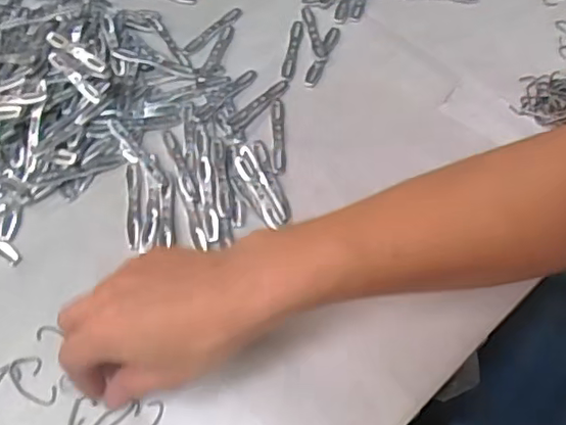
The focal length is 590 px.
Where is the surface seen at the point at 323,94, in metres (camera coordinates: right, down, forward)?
(0.032, -0.093, 0.462)

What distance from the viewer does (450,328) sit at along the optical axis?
0.359 metres

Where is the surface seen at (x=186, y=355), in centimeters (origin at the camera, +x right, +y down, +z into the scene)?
(-4.6, 6.8, 27.9)

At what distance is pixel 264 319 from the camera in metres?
0.278

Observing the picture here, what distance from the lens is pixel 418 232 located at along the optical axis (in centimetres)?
28.4

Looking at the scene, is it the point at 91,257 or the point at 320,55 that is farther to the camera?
the point at 320,55

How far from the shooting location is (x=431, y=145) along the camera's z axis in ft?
1.435

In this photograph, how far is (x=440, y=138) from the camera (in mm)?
441

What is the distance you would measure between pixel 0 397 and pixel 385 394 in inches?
8.81

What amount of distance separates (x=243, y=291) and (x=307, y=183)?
15.5 centimetres

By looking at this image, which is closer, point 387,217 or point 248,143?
point 387,217

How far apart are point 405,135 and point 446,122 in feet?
0.118

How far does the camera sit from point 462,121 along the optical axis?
0.448 metres

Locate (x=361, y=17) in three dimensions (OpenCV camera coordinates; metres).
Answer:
(0.067, -0.168, 0.506)

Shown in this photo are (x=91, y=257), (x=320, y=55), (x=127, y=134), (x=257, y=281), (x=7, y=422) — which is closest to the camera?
(x=257, y=281)

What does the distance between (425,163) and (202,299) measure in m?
0.221

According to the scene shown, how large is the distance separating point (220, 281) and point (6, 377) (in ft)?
0.535

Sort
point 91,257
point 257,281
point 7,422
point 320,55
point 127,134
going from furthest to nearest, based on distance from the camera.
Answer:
point 320,55, point 127,134, point 91,257, point 7,422, point 257,281

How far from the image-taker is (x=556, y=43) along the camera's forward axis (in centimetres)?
49.2

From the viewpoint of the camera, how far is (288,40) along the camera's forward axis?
1.611 feet

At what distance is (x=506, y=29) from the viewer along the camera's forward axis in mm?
499

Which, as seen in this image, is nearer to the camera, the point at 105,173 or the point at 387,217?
the point at 387,217

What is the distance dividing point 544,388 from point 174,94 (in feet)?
1.233
